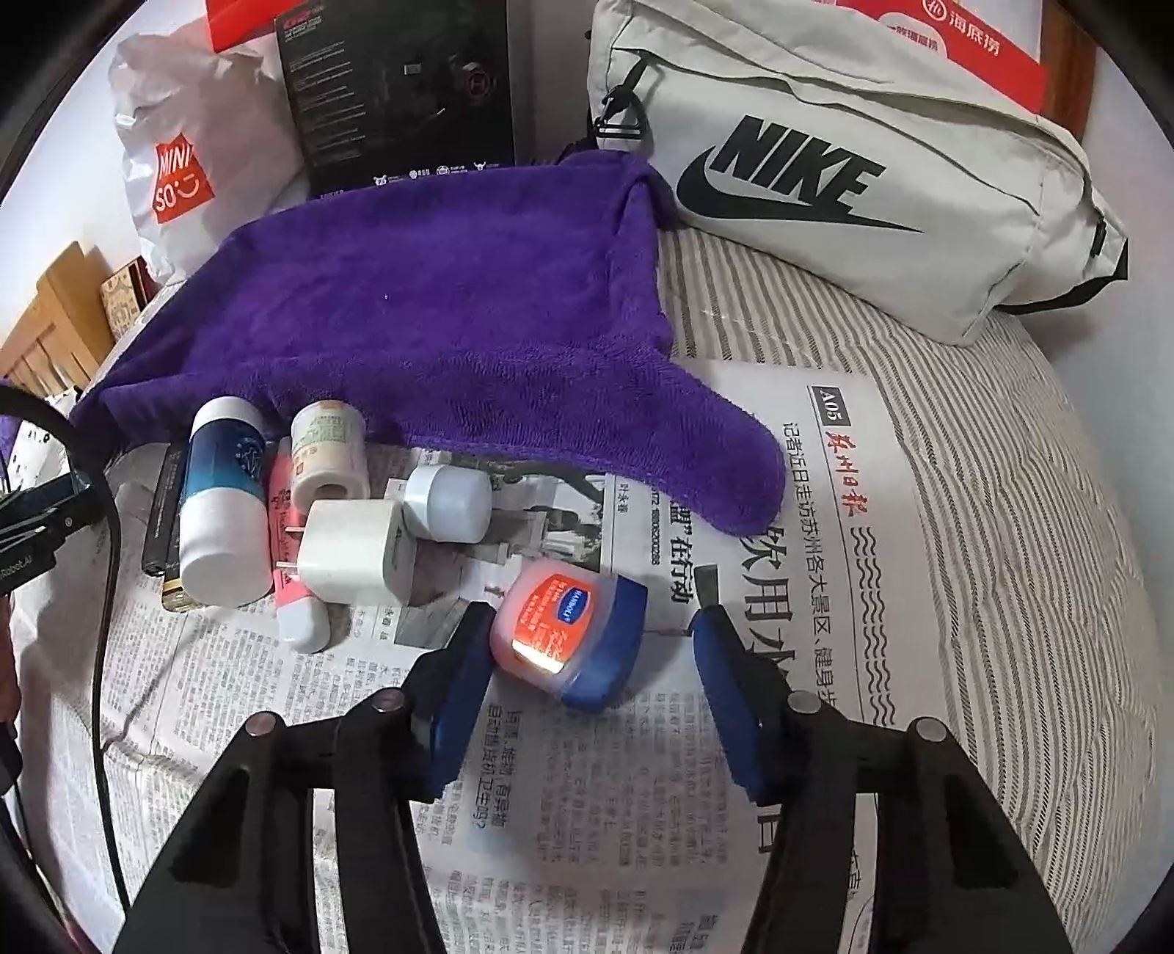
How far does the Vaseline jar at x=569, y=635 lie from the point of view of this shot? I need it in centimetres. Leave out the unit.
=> 10.2
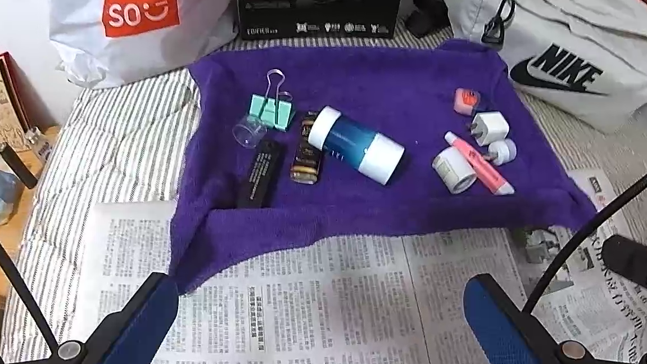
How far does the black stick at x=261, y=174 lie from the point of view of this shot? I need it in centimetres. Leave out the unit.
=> 28.1
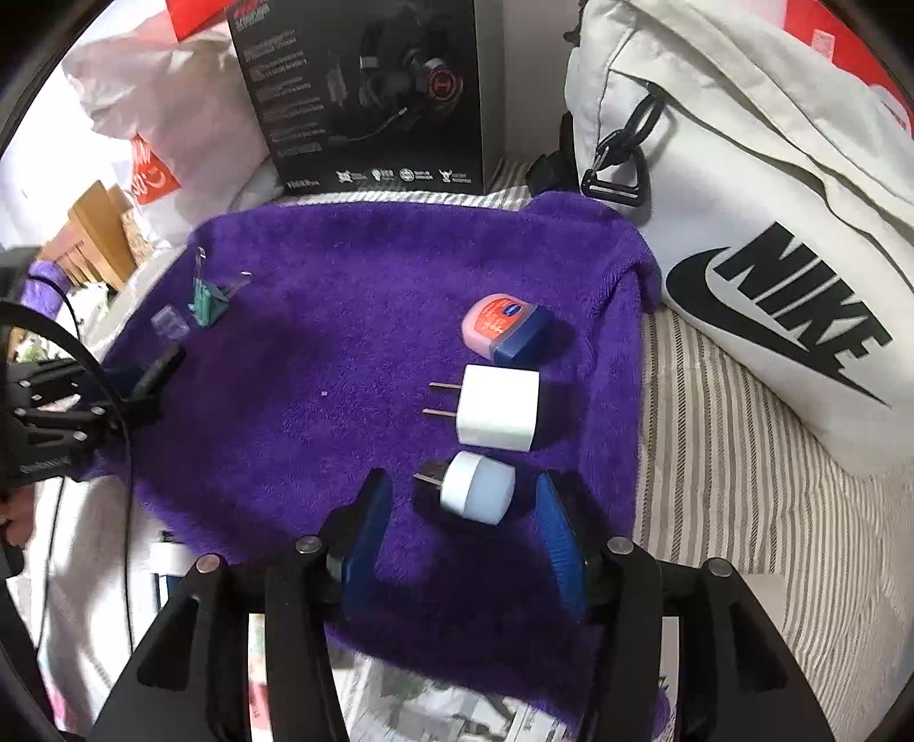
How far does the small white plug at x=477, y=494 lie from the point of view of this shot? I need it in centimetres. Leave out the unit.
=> 11.4
